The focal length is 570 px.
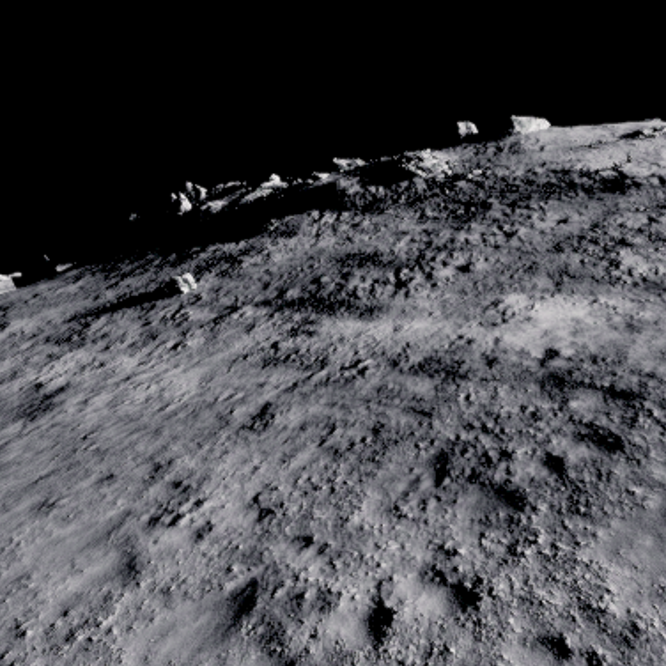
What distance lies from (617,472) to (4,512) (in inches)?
460

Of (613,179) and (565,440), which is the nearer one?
(565,440)

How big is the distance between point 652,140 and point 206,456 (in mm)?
51475

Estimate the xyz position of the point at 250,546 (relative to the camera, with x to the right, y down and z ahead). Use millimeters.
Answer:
(-1224, 3245, 8491)

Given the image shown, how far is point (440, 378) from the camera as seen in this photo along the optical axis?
13834 mm

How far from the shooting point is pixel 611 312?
650 inches

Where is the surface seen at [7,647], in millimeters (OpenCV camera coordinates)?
(-4144, 4084, 7522)

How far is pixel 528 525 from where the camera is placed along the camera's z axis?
7.21 metres

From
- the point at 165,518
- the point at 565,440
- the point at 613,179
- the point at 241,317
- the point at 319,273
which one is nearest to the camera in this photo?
the point at 565,440

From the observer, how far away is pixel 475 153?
5909cm

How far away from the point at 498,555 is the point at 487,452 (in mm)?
2904

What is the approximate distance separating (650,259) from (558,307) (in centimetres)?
620

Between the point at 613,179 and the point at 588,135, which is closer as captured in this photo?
the point at 613,179

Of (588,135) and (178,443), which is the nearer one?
(178,443)

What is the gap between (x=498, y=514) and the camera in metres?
7.64

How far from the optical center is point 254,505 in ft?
32.1

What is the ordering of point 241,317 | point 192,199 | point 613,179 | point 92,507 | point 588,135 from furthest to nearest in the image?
1. point 192,199
2. point 588,135
3. point 613,179
4. point 241,317
5. point 92,507

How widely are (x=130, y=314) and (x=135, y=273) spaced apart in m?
16.5

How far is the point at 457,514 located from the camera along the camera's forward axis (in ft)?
26.0

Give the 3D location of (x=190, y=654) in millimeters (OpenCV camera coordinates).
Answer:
(-1634, 3715, 6400)

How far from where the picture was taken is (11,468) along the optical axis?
1481 cm

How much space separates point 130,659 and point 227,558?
1.95 m

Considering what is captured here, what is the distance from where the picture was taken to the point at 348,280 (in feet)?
97.8
